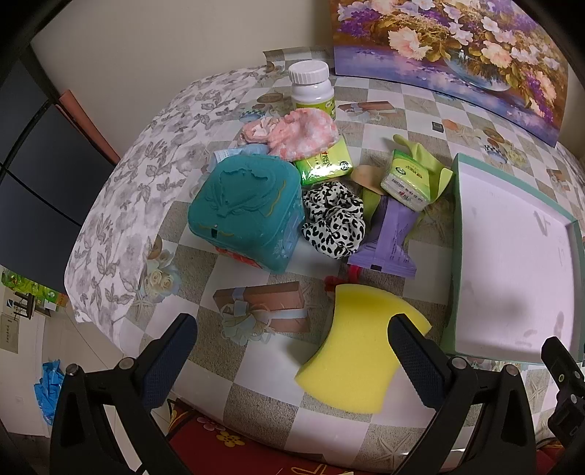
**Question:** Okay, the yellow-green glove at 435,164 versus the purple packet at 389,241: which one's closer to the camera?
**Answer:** the purple packet

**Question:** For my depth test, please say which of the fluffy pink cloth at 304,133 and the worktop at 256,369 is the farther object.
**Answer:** the fluffy pink cloth

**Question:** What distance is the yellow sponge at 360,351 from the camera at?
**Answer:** 14.1 cm

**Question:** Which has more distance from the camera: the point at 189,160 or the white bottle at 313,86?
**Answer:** the point at 189,160

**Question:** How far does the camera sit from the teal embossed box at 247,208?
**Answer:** 15.4 cm

